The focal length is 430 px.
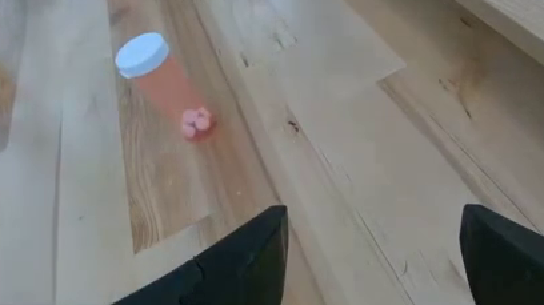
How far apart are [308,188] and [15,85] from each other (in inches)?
12.21

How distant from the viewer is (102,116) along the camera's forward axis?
32.5 centimetres

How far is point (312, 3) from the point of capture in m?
0.316

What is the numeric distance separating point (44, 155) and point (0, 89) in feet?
0.427

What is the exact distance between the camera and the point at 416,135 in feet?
0.683

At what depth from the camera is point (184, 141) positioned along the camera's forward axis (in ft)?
0.897

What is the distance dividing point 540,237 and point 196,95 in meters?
0.221

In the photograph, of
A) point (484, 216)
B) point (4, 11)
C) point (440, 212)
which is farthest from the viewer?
point (4, 11)

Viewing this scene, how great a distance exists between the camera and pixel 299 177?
221mm

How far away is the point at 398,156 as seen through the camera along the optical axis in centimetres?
20.5

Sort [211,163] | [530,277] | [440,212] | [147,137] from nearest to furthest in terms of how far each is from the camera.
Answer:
1. [530,277]
2. [440,212]
3. [211,163]
4. [147,137]

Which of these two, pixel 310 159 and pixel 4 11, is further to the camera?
pixel 4 11

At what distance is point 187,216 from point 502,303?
0.588 feet

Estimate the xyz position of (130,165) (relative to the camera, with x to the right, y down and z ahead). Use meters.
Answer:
(-0.085, 0.008, 0.279)

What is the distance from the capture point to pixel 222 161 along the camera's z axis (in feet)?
0.821

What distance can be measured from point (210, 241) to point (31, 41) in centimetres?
34.0

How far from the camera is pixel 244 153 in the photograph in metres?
0.247

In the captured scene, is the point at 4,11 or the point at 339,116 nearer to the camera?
the point at 339,116

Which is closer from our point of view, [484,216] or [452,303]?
[484,216]

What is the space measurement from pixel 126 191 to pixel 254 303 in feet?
0.666

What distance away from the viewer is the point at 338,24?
0.945 feet

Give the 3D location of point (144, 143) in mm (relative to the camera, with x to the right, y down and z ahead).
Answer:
(-78, -6, 287)

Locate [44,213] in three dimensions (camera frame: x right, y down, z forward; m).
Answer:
(-0.134, 0.037, 0.281)
